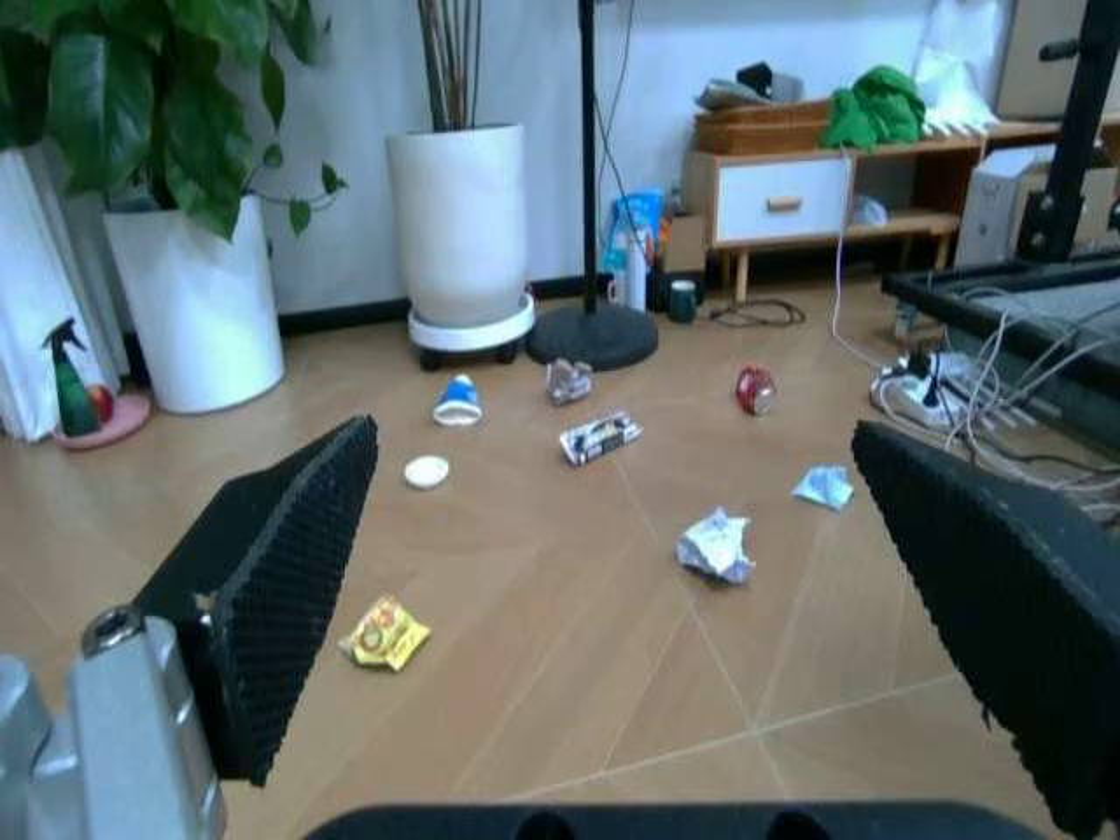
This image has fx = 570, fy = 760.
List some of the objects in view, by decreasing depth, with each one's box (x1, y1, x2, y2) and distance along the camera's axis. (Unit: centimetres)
green cloth: [822, 66, 926, 150]; 190.9 cm
wooden cabinet: [684, 116, 1120, 301]; 187.5 cm
white plant pot: [387, 126, 527, 327]; 149.3 cm
white plant pot: [105, 196, 284, 413]; 144.8 cm
green spray bottle: [42, 318, 100, 438]; 138.1 cm
red crushed can: [737, 366, 775, 416]; 136.7 cm
crumpled candy bar wrapper: [560, 411, 642, 466]; 124.0 cm
white round lid: [404, 455, 450, 490]; 120.2 cm
light blue paper scrap: [793, 466, 854, 511]; 107.7 cm
crumpled candy bar wrapper: [676, 508, 754, 584]; 91.5 cm
yellow snack wrapper: [340, 595, 430, 672]; 85.6 cm

